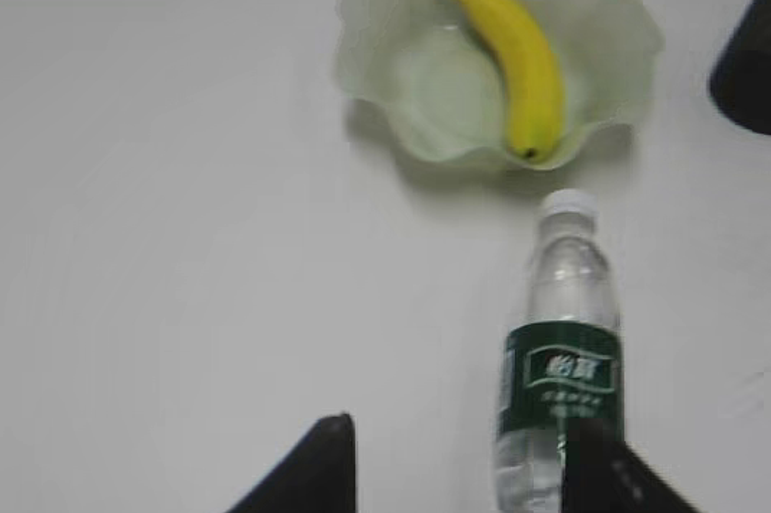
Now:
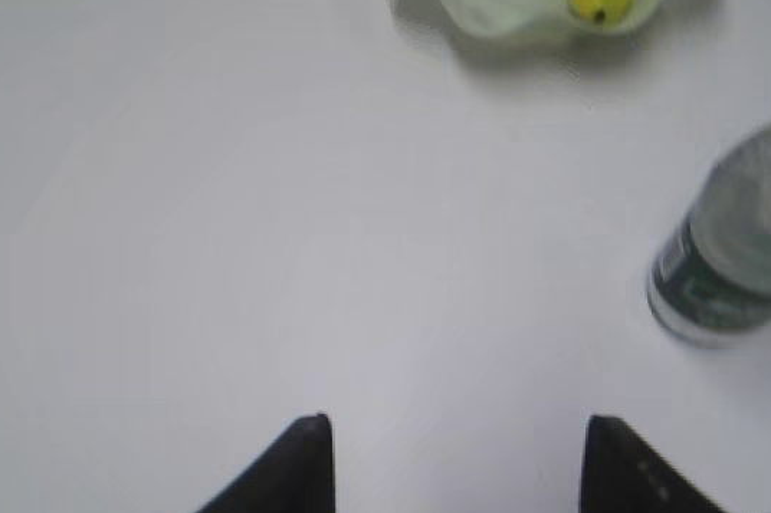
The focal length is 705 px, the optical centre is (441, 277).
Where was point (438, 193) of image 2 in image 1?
[372, 297]
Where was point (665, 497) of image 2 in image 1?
on the gripper
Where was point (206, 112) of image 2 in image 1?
[155, 202]
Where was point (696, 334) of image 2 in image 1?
hidden
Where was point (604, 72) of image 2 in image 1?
[532, 201]
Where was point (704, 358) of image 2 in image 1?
hidden
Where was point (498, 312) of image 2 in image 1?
[420, 415]
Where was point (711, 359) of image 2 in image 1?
hidden
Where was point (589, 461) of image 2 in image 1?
on the gripper
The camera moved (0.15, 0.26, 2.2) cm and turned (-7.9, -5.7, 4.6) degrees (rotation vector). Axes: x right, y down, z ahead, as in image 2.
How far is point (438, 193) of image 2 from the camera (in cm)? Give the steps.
Same point in image 1: (372, 297)
Lens distortion: small
Without the rotation = (372, 297) rotated by (7.9, 5.7, -4.6) degrees = (440, 202)
Shift in y = 202 - 193 = 9 px, too small to triangulate
Estimated depth: about 37.1 cm
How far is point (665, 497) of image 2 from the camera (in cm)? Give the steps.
Same point in image 1: it moves with the camera, so can't triangulate
Estimated depth: about 9.0 cm
